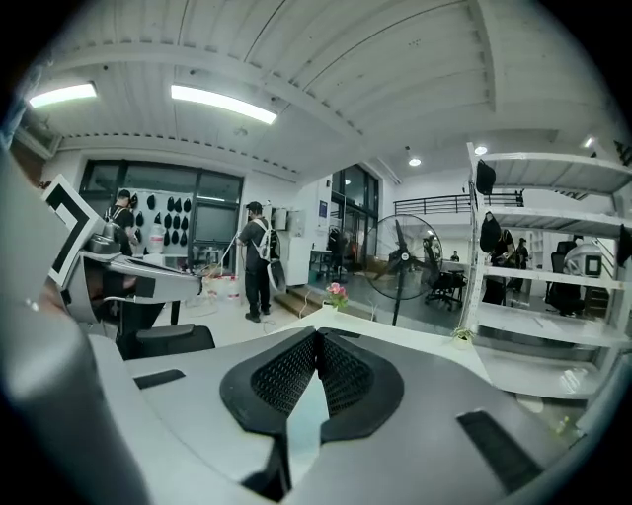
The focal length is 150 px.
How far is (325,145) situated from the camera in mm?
2258

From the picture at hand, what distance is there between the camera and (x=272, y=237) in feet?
6.73

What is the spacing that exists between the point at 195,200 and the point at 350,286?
3722 mm

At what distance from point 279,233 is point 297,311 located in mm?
1538

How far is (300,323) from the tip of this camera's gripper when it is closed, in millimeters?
536

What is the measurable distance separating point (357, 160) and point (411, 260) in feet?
6.39

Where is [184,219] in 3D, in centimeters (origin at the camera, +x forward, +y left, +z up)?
(227.4, 255.7, 69.7)

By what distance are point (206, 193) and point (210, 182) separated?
0.25m

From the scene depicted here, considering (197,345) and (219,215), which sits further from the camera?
(219,215)

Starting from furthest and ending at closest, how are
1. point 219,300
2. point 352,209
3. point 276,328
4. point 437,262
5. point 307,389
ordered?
point 352,209, point 219,300, point 276,328, point 437,262, point 307,389

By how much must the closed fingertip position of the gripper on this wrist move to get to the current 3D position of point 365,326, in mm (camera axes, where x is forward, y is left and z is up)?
(478, -215, -252)

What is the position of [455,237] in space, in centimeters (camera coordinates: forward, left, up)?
(474.7, -562.1, 74.6)

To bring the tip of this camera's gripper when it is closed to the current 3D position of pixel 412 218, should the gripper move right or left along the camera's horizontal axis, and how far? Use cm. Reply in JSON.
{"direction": "right", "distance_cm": 88.0}

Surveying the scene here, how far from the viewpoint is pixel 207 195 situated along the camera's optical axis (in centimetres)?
253.5

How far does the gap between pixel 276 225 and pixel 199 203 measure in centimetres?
165.0

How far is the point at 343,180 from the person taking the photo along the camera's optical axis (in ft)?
16.60

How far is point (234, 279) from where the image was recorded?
2351 mm

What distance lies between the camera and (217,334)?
4.858 feet

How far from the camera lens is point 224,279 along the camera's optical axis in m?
2.27

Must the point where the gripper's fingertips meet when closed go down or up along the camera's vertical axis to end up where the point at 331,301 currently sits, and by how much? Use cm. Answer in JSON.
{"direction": "down", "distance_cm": 14.9}

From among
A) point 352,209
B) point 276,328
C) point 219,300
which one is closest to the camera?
point 276,328

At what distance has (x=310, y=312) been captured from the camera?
2229 millimetres

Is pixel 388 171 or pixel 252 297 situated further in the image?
pixel 388 171

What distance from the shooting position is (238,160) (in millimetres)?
2503

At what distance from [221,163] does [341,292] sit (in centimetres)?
324.3

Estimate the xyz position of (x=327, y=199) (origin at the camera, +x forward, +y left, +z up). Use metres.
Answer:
(4.150, -0.298, 1.615)

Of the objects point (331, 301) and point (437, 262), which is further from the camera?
point (437, 262)
